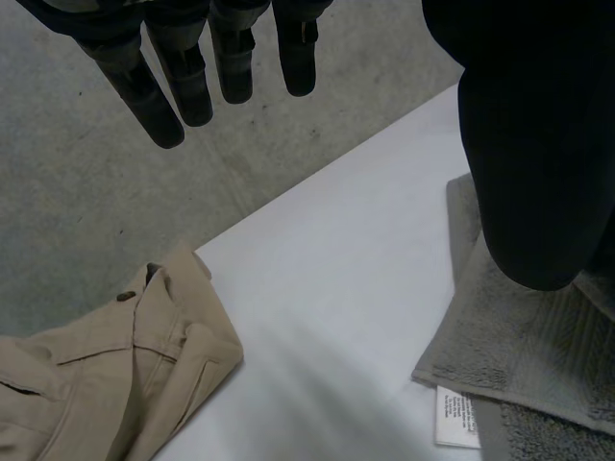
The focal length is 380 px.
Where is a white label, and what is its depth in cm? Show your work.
Pixel: (456, 418)
Edges: (436, 416), (475, 417)
Size in the image = √((475 - 436)² + (417 - 416)²) = 39 px
True size ≈ 2.2 cm
Distance from the camera = focal length × true size / size in the image = 380 × 2.2 / 39 = 21.4 cm
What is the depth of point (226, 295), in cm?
48.8
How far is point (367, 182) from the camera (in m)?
0.61
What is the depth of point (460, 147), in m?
0.57
